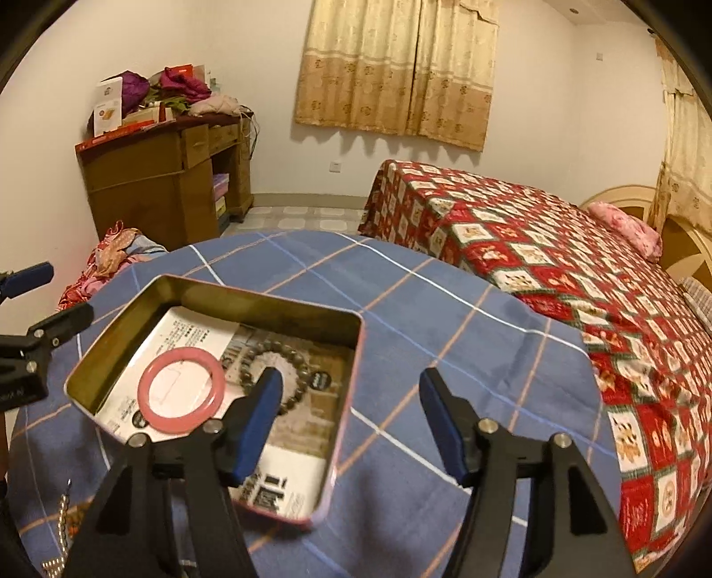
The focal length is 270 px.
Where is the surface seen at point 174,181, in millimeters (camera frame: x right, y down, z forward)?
(-686, -482, 842)

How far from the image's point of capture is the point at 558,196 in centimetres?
198.9

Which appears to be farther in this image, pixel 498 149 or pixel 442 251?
pixel 498 149

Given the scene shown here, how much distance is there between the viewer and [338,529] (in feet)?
0.401

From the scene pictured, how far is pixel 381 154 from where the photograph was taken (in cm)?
194.8

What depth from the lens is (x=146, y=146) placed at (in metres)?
0.718

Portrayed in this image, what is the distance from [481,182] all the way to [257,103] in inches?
66.43

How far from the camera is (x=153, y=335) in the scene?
21.2 centimetres

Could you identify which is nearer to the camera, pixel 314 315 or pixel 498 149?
pixel 314 315

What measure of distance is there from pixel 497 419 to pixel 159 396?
0.275 metres

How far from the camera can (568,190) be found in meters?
1.837

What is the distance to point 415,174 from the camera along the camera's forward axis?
921 mm

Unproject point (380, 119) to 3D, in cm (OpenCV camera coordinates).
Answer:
(24.3, -136.4, 168.0)

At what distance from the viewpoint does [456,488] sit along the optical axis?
0.471ft

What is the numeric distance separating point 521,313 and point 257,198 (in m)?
2.232

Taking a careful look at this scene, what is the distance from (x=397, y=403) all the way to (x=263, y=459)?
0.108 metres

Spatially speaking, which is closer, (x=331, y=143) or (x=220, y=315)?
(x=220, y=315)
